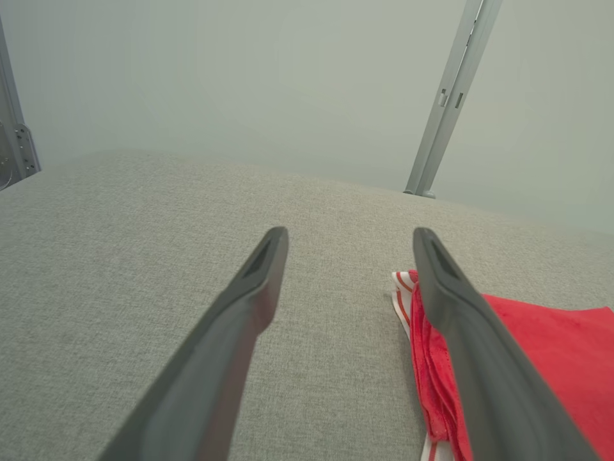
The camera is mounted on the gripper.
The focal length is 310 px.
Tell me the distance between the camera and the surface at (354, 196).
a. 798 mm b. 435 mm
b
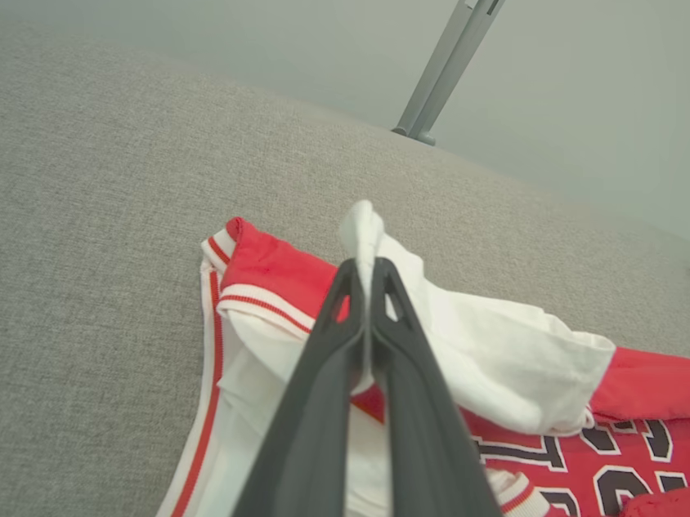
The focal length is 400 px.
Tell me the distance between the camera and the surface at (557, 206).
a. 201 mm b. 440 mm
b
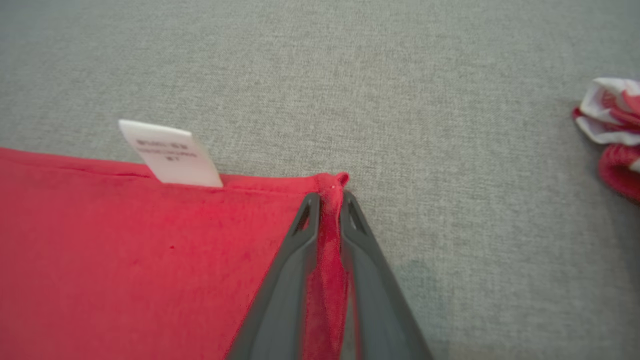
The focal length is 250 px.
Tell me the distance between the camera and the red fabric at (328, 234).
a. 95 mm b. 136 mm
a
